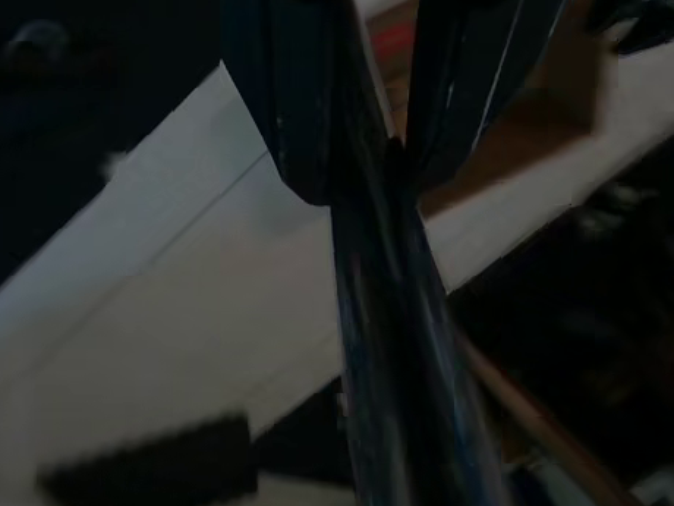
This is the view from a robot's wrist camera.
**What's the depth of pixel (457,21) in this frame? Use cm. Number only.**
7.0

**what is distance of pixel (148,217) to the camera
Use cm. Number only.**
88.9

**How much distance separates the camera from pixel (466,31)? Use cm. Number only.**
7.0

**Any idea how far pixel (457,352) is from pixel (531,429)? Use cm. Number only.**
115.6

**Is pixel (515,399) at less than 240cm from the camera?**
Yes.

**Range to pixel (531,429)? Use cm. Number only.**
113.3

